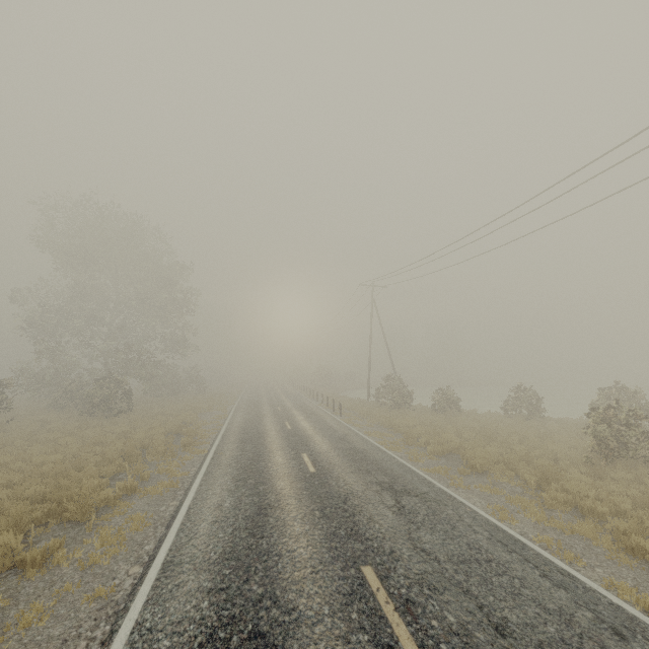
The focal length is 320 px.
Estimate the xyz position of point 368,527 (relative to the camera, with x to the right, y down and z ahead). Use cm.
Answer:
(96, 441, 704)

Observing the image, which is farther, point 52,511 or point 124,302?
point 124,302

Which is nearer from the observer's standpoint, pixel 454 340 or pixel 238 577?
pixel 238 577

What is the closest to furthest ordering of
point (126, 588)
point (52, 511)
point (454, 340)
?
point (126, 588), point (52, 511), point (454, 340)

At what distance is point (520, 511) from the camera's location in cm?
849

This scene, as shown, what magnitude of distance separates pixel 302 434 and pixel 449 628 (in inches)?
491

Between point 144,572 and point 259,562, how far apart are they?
80.7 inches

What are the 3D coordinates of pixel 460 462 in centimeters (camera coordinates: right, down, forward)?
(535, 543, 1273)

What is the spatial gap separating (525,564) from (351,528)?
3264mm

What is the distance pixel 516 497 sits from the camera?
9.15 m

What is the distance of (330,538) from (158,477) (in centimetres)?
727

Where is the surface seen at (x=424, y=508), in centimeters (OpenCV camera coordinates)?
(249, 460, 810)

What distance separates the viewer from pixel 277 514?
25.1ft

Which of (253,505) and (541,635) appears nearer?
(541,635)

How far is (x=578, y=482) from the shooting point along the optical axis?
9508 millimetres

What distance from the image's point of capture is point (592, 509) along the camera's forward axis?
8203 millimetres

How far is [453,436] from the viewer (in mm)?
15016

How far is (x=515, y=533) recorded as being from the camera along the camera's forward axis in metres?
7.05

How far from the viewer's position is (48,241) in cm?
2750

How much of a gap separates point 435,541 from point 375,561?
1521 mm

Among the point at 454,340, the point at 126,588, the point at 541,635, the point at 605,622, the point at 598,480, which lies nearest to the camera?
the point at 541,635

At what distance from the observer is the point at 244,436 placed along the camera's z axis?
16.2 metres
